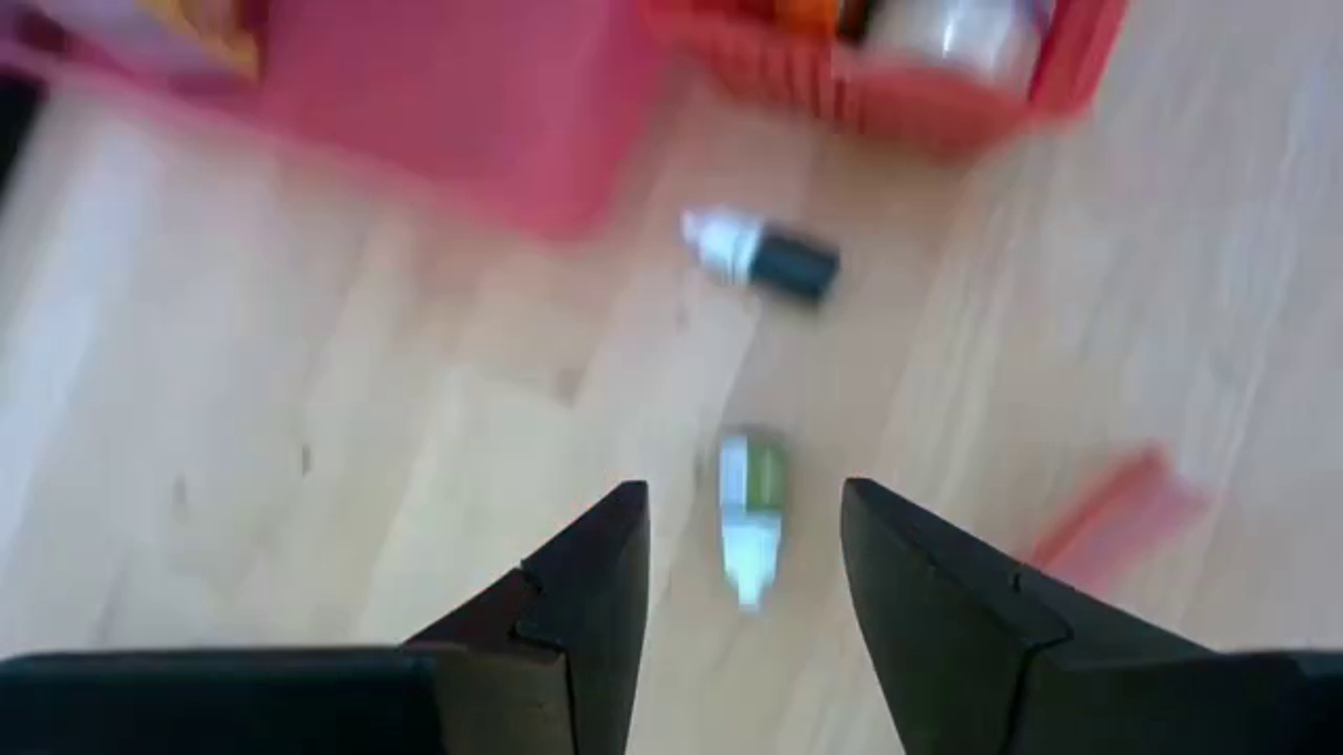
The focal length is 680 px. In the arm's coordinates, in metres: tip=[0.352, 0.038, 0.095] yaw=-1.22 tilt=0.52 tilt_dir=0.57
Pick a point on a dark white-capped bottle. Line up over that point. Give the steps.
Dark white-capped bottle: at (766, 259)
Going straight down, the gripper lands at: (751, 499)
Offset right in the picture ≈ 0.006 m
Offset up in the picture ≈ 0.070 m
Picture right, in the arm's axes = (cos(yaw), sin(yaw)) = (cos(-1.22), sin(-1.22)) = (0.344, -0.939)
Picture up, in the arm's axes = (-sin(yaw), cos(yaw)) = (0.939, 0.344)
Move = offset right × picture right + offset up × picture up = 0.006 × (0.344, -0.939) + 0.070 × (0.939, 0.344) = (0.068, 0.018) m
Goal = tip + move = (0.352, 0.038) + (0.068, 0.018) = (0.420, 0.056) m
Distance to move = √(0.068² + 0.018²) = 0.070 m
Lined up already (within 0.02 m)? 0.070 ≥ 0.02, so no
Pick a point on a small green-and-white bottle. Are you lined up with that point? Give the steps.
Small green-and-white bottle: at (750, 466)
Going straight down, the gripper lands at: (751, 499)
Offset right in the picture ≈ 0.000 m
Offset up in the picture ≈ 0.009 m
Picture right, in the arm's axes = (cos(yaw), sin(yaw)) = (cos(-1.22), sin(-1.22)) = (0.344, -0.939)
Picture up, in the arm's axes = (-sin(yaw), cos(yaw)) = (0.939, 0.344)
Move = offset right × picture right + offset up × picture up = 0.000 × (0.344, -0.939) + 0.009 × (0.939, 0.344) = (0.008, 0.003) m
Goal = tip + move = (0.352, 0.038) + (0.008, 0.003) = (0.360, 0.041) m
Distance to move = √(0.008² + 0.003²) = 0.009 m
Lined up (within 0.02 m)? 0.009 < 0.02, so yes
